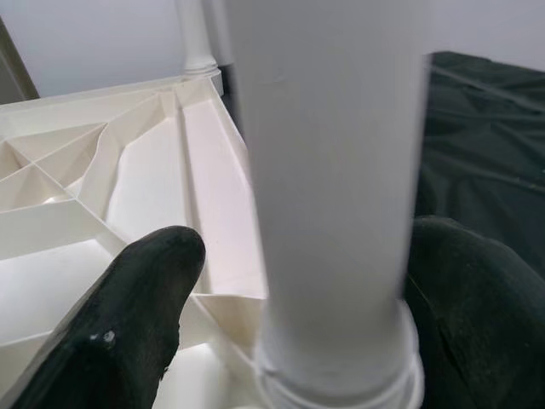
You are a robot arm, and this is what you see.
Operator: what is distance between the point at (341, 267) and the point at (123, 280)
Use cm. Leave out the unit.
Robot: 4.1
Operator: Distance to the point at (57, 196) exceeds distance to the leg @ (328, 170) by how much (cm)? Leave out the unit.
Robot: 20.7
Operator: What's the spatial distance between the leg @ (328, 170) and the point at (57, 196) (cm)? Leave out the unit.
Robot: 26.9
Operator: Assess if the point at (45, 139) is at a larger distance from the camera than the point at (341, 267). Write 1 for yes and 0 for no.
Robot: 1
Operator: Determine the distance from the point at (45, 139) to the point at (322, 317). Use cm. Leave out the unit.
Robot: 38.1
Operator: dist the point at (359, 300) to the point at (263, 163) (cm)? Leave out the unit.
Robot: 3.1
Operator: How much distance separates the camera from the point at (123, 280) (cm)? Leave out the unit.
Robot: 6.7
